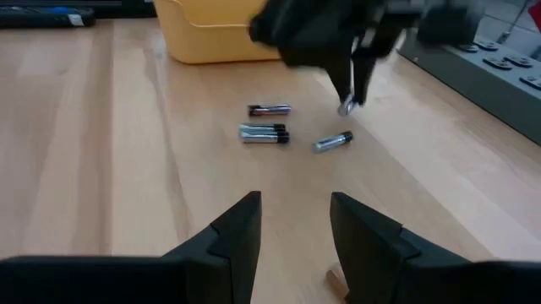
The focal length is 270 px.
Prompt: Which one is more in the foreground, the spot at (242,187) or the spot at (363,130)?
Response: the spot at (242,187)

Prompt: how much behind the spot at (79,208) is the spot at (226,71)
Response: ~16.0 cm

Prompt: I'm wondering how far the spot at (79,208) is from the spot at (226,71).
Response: ~22.3 cm

